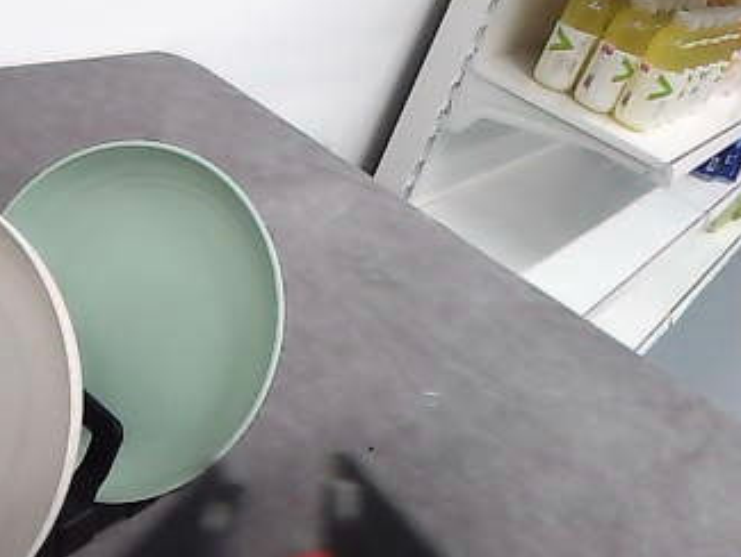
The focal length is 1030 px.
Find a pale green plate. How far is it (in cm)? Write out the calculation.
Location: (156, 247)
Opposite edges: (111, 144), (214, 460)
Apparent span = √((214 − 111)² + (460 − 144)²) = 332 px
Real span ≈ 19.2 cm
Distance from the camera = focal length × real span ÷ apparent span = 1030 × 19.2 ÷ 332 = 59.6 cm
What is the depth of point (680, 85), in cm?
168.5
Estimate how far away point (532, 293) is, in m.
1.013
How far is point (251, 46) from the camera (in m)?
1.357
